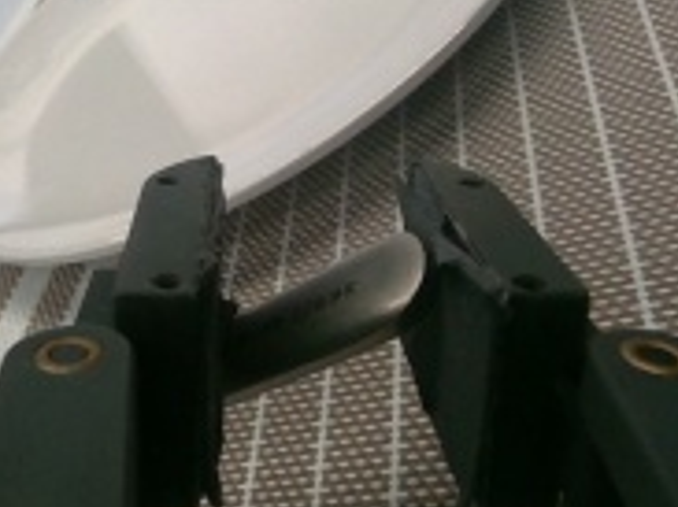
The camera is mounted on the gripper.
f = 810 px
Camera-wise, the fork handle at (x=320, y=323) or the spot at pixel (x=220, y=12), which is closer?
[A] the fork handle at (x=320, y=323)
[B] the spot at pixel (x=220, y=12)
[A] the fork handle at (x=320, y=323)
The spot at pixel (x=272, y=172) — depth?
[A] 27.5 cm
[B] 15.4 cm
[B] 15.4 cm
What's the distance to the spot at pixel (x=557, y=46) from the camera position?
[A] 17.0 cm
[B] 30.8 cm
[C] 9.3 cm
[A] 17.0 cm
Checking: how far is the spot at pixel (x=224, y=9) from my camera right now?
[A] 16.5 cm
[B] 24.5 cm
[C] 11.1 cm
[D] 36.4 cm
[B] 24.5 cm
